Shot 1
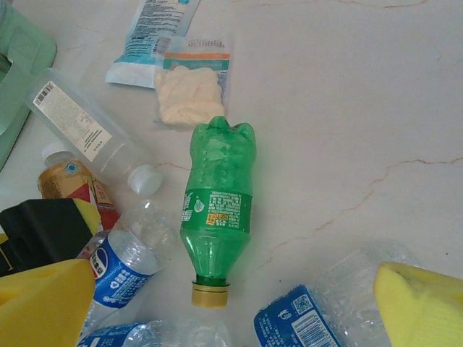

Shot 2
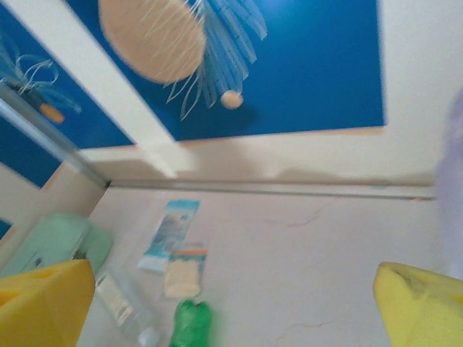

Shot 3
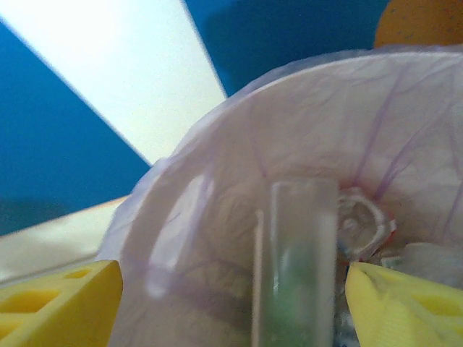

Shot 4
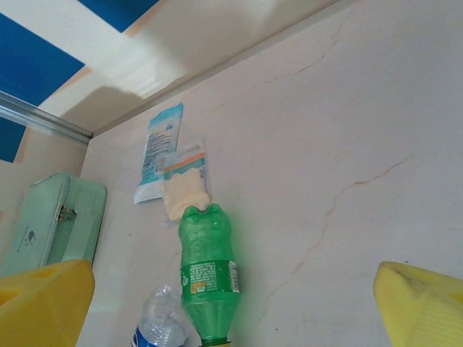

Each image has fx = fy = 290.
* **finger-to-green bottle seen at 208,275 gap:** 20 cm
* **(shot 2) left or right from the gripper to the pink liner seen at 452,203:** right
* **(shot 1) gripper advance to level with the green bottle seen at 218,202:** 12 cm
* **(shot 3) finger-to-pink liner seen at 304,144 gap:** 16 cm
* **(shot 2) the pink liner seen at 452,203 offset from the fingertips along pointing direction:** 8 cm
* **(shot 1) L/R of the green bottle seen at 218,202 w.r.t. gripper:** left
